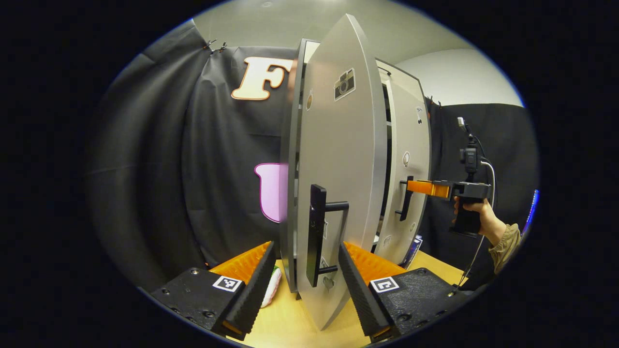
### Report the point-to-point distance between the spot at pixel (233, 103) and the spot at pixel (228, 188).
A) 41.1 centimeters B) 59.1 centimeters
A

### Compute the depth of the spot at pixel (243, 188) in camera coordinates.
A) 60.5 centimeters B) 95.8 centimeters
A

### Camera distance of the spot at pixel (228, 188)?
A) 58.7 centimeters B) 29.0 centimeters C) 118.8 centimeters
A

